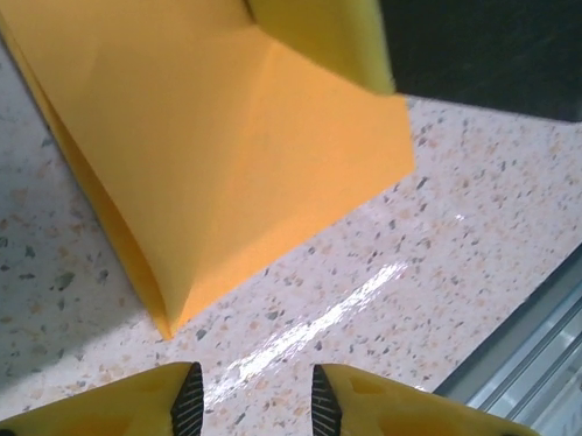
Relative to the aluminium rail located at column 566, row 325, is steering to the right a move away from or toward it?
Toward.

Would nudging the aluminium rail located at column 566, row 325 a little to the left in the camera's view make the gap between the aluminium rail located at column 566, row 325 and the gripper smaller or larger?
Smaller.

